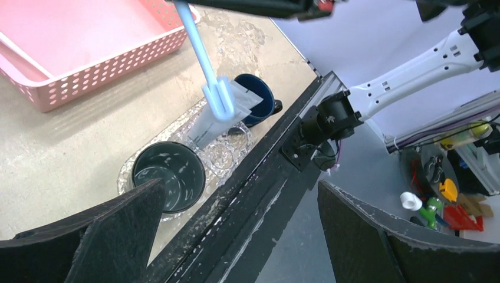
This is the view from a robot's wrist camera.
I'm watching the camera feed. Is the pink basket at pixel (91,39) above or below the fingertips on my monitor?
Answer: above
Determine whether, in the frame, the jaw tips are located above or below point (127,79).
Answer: below
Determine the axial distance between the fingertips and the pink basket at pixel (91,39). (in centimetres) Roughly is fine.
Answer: approximately 32 centimetres
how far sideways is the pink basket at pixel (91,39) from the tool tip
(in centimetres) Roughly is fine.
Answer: left: 26 centimetres
